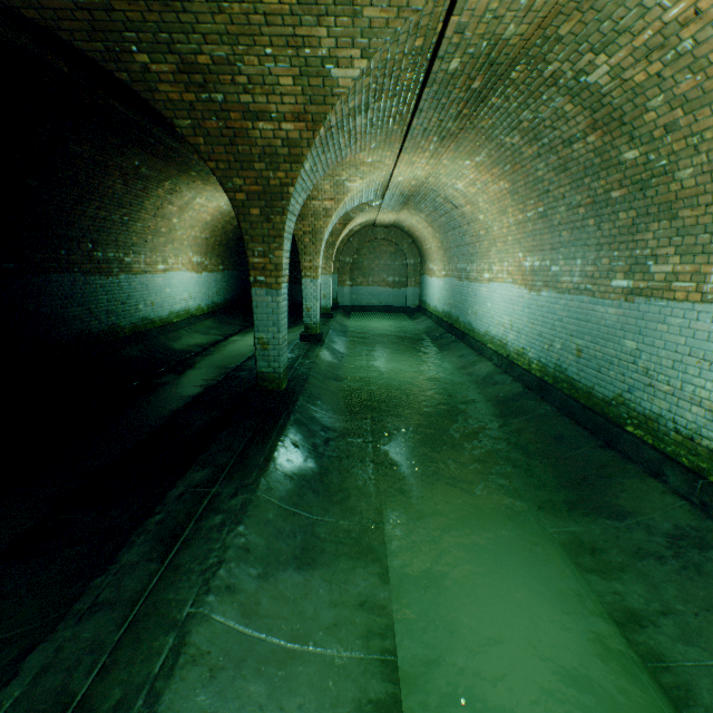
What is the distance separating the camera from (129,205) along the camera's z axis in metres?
8.77

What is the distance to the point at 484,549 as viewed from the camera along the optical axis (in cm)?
346

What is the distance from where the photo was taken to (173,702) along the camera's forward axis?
1.82 meters

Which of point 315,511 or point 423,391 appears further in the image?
point 423,391

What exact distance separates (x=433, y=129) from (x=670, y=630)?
635 cm

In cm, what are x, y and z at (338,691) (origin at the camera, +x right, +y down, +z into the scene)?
(-11, 201, 214)

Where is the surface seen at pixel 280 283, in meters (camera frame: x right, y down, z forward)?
(-1.12, -1.07, 5.23)

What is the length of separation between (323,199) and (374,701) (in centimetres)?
912

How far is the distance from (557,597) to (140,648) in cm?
307

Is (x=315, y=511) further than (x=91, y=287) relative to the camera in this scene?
No

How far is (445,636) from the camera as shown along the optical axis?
2.63 m

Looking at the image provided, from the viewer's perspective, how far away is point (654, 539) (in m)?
3.30

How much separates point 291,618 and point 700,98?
530 cm

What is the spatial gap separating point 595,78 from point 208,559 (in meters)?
5.67

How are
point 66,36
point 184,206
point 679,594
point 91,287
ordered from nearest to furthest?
point 679,594
point 66,36
point 91,287
point 184,206

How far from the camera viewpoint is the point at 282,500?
11.7 ft

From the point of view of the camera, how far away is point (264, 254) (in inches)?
201

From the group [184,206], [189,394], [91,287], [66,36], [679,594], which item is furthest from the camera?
[184,206]

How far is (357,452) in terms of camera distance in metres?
4.93

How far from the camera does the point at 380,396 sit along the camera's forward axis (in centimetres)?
757

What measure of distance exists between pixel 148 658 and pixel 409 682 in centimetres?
160

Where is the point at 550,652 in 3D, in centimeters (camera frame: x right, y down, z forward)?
(138, 211, 254)
